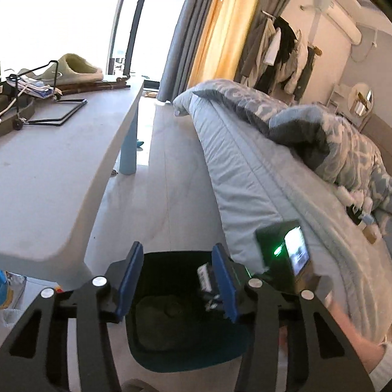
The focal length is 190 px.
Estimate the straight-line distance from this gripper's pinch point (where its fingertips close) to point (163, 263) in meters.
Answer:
0.244

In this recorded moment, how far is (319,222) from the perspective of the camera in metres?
0.269

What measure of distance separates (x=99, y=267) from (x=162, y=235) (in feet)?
0.858

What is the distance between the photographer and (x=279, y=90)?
1.819 metres

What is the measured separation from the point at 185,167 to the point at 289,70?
68.63 inches

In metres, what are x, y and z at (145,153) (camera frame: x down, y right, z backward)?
(-0.246, -0.287, -1.014)

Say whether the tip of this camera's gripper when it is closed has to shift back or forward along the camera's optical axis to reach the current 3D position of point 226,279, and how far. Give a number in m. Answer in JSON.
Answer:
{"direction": "back", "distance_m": 0.039}

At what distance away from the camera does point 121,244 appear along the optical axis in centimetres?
59.9

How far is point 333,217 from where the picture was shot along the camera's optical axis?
11.00 inches

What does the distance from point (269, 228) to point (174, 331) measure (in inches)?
18.60

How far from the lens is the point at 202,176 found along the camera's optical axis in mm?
998

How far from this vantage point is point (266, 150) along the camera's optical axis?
0.448m

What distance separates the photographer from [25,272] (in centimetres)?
10.3

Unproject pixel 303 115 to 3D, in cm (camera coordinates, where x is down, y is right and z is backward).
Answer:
(-18.7, 25.7, -35.4)

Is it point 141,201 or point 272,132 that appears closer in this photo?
point 272,132

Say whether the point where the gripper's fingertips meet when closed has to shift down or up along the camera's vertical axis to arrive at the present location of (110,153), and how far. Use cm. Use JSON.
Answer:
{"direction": "up", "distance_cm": 9.6}

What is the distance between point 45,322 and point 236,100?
674 millimetres

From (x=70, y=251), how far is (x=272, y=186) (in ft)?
1.273

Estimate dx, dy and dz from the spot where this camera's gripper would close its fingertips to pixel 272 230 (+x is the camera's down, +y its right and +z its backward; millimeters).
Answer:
(-7, 84, -30)

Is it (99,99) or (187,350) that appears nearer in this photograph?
(99,99)

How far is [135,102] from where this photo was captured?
0.399 meters

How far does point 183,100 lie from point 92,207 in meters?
1.183

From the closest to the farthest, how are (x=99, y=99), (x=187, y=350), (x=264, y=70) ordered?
(x=99, y=99) → (x=187, y=350) → (x=264, y=70)

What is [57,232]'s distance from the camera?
121 millimetres

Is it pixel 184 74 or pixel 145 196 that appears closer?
pixel 145 196

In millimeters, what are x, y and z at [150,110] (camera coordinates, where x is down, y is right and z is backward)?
(-760, -389, -1496)

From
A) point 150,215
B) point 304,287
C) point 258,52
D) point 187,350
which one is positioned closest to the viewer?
point 304,287
